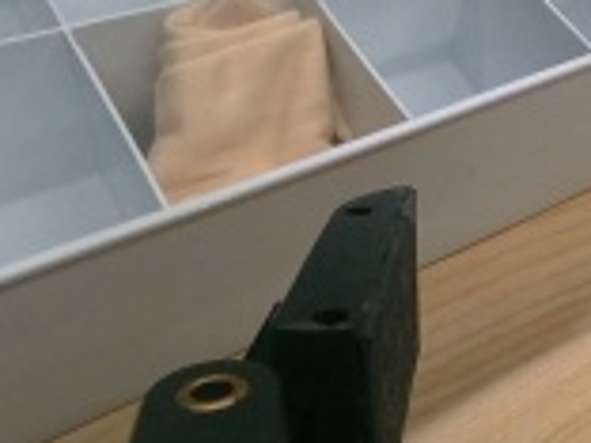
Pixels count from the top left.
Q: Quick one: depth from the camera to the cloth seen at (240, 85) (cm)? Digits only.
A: 21.5
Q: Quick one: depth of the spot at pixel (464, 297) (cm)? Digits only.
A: 23.6
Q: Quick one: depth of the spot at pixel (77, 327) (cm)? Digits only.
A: 17.5
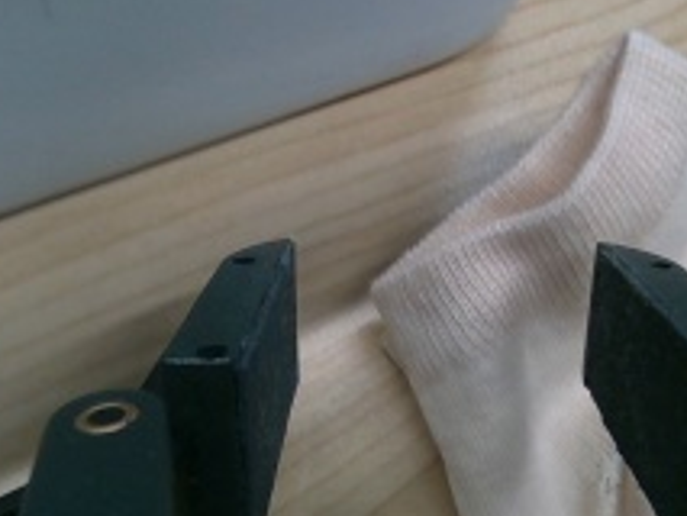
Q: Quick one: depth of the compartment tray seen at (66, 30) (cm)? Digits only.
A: 9.5
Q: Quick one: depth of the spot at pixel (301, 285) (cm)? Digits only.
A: 13.1
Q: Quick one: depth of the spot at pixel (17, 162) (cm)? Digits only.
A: 11.5
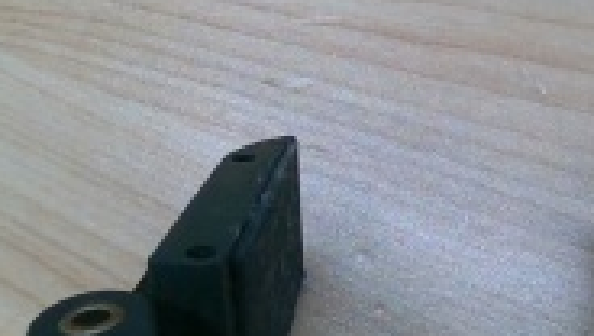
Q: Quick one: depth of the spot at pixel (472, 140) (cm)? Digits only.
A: 11.7
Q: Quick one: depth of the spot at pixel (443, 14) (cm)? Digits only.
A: 13.1
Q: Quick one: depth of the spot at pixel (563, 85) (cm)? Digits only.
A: 12.0
